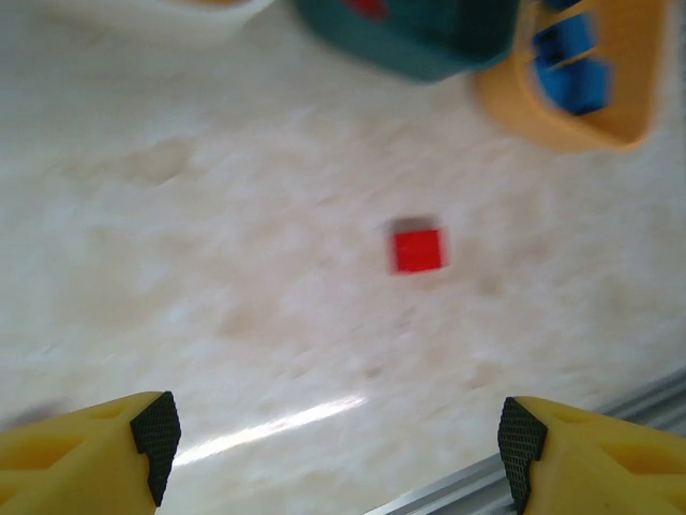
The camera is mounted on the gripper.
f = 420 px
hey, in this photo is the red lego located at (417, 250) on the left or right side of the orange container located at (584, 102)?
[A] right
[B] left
B
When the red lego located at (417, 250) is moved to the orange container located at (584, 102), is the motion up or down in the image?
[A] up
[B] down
A
